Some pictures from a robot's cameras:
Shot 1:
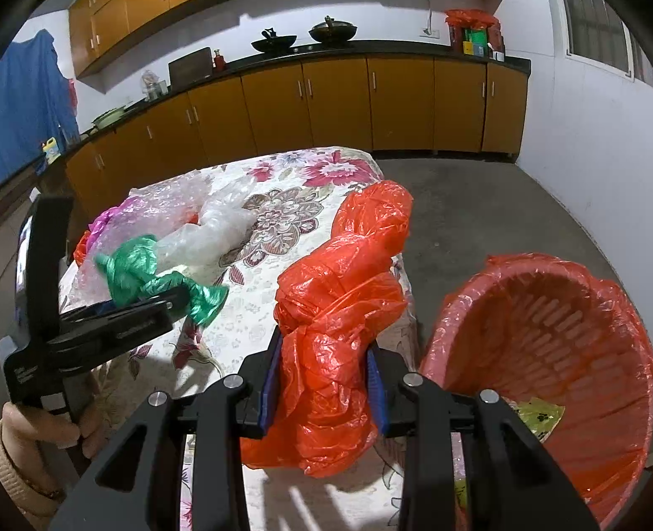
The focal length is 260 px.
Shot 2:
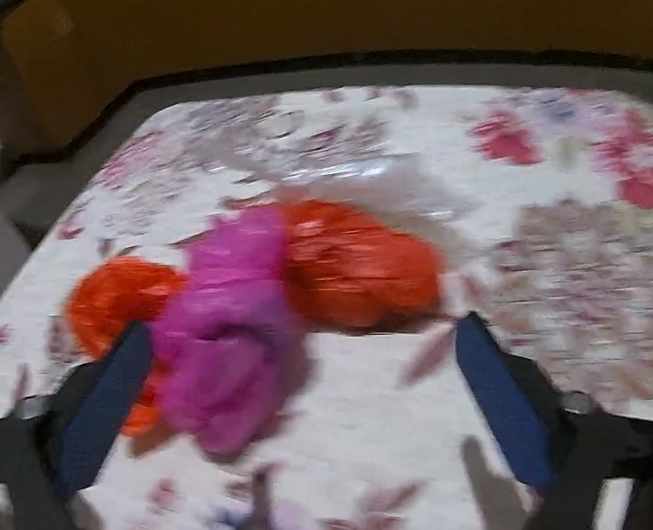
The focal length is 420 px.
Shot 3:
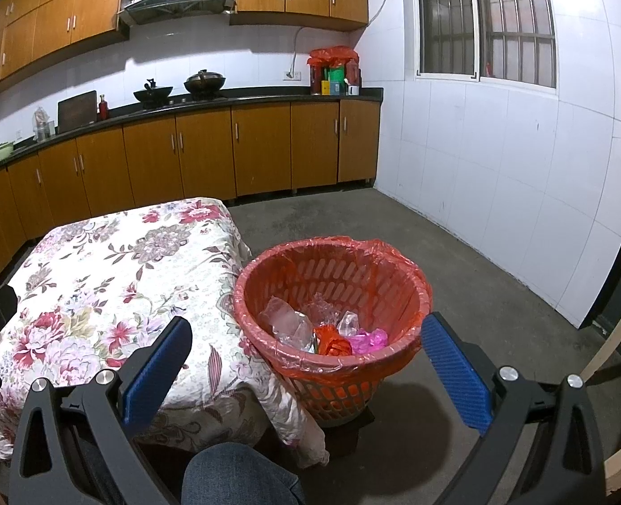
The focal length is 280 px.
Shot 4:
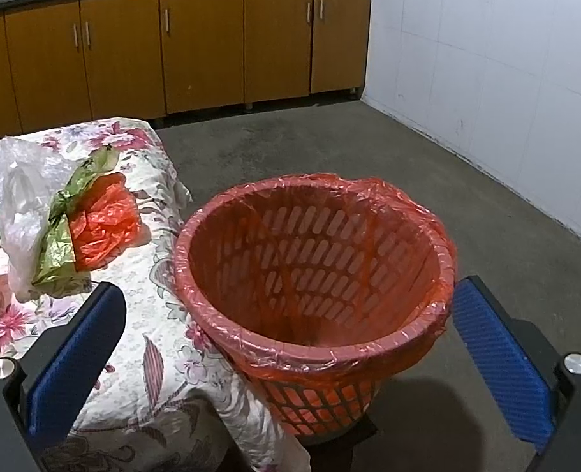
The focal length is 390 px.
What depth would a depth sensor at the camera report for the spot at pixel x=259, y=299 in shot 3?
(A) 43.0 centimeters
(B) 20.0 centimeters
A
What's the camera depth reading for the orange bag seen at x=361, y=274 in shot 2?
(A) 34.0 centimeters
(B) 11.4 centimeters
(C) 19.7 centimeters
C
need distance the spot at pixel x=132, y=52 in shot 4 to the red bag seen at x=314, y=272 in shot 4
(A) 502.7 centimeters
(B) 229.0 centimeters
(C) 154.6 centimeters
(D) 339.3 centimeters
C
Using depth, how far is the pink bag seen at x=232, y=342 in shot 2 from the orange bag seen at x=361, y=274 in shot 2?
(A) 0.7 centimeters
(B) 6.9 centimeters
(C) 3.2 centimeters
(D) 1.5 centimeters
B
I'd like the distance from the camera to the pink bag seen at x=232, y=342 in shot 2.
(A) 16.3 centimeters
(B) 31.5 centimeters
A
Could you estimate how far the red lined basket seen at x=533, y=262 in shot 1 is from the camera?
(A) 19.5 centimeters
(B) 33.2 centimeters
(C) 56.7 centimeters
A
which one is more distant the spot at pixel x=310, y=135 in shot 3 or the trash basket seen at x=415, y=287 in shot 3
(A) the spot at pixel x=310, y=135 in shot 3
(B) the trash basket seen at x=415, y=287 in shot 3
A
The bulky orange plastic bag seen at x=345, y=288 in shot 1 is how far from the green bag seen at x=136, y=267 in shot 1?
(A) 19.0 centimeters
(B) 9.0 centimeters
A
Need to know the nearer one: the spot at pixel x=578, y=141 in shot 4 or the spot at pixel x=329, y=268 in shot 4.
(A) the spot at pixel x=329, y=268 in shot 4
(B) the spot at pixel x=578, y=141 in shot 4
A
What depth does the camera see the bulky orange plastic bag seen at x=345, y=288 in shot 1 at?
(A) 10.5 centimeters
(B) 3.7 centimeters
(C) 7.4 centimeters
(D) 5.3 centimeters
A
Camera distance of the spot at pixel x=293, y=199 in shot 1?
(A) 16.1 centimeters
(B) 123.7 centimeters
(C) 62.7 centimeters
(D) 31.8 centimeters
D
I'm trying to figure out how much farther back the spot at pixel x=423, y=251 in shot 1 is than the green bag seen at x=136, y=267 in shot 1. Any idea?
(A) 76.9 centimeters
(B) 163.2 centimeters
A
